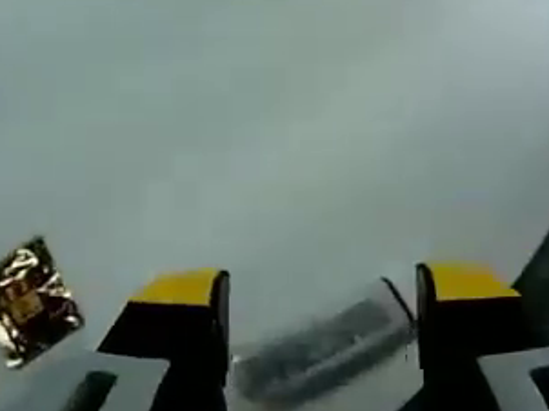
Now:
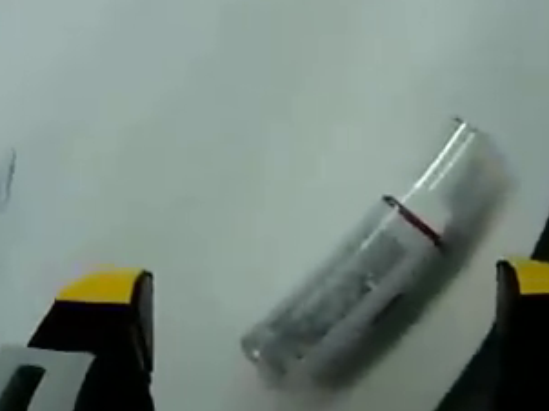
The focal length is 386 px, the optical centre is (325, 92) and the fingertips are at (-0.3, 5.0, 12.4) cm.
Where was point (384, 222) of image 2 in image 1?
[379, 296]
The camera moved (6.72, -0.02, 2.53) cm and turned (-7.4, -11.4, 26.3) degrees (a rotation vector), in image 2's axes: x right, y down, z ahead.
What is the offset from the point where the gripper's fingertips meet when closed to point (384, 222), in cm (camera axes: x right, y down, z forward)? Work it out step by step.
Match in image 1: (379, 296)
Lens distortion: too large to triangulate
Depth by eye: about 12.7 cm
Right of the camera: about 2.0 cm
Down from the camera: about 4.5 cm
From the fingertips = (right, down, depth) - fingertips = (2.0, 4.5, 12.7) - (-0.3, 5.0, 12.4) = (2.3, -0.5, 0.3) cm
If I closed now, would that point be between the fingertips? maybe
